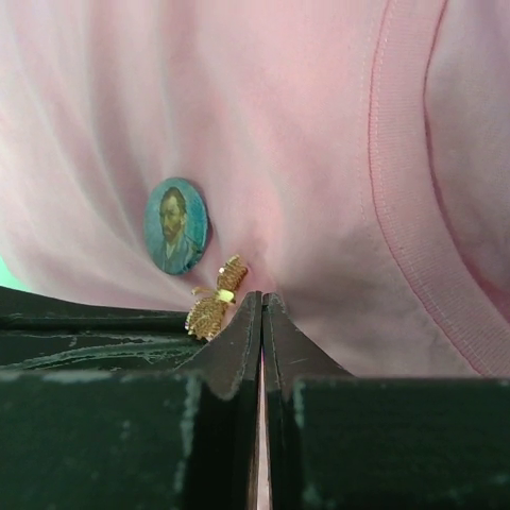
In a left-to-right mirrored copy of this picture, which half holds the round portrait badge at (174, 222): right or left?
Right
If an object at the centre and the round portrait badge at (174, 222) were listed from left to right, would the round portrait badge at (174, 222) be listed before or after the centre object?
Before
